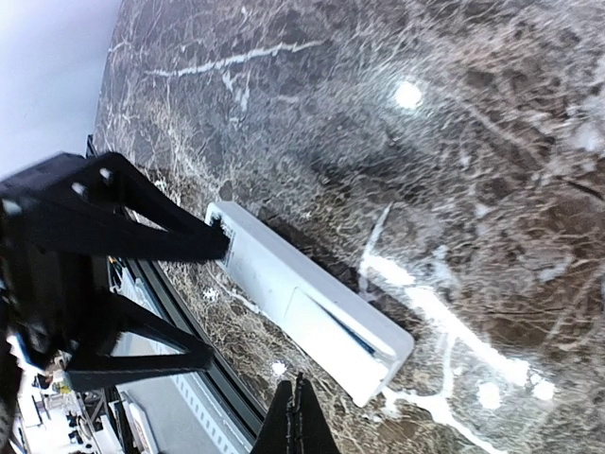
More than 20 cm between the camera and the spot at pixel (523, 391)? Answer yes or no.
no

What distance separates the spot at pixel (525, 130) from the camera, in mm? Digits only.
96

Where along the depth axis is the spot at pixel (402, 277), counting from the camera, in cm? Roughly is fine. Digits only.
14

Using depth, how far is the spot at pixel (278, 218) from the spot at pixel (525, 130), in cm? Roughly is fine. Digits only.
14

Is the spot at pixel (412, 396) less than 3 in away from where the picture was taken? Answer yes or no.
no

